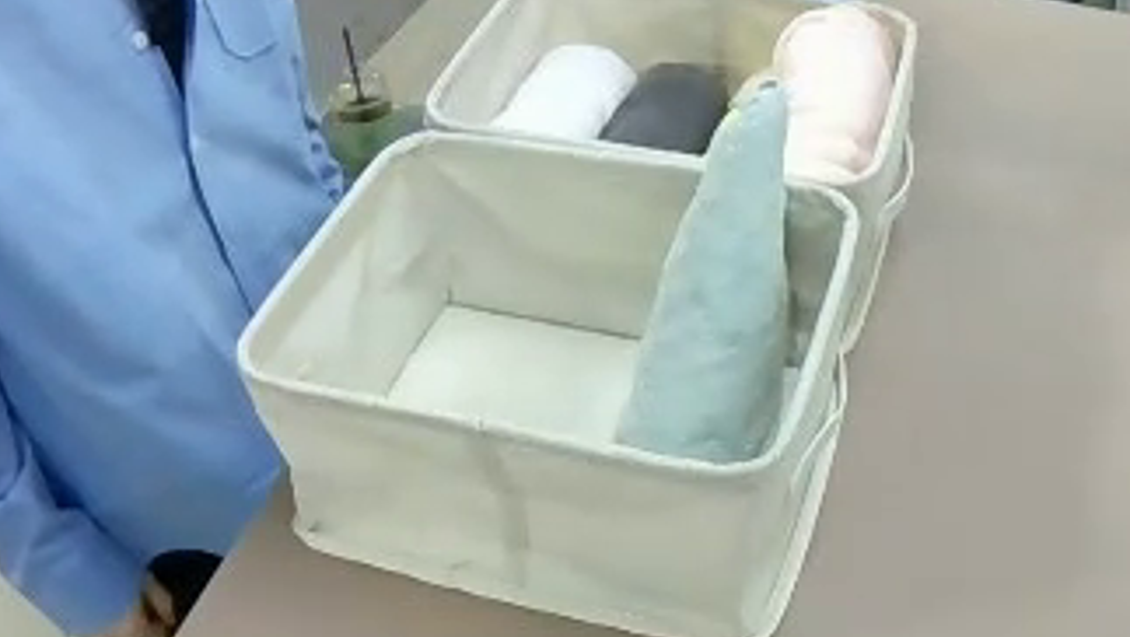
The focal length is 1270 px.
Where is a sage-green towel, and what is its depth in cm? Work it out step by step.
Pixel: (718, 341)
Endpoints: (670, 257), (788, 289)
Size in the image = sqrt((788 - 670)^2 + (289 - 257)^2) = 122 px
True size: about 6.5 cm
Distance = focal length * true size / size in the image = 1270 * 6.5 / 122 = 67.7 cm
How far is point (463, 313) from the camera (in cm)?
82.3
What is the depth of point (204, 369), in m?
0.799
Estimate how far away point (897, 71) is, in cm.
80.9
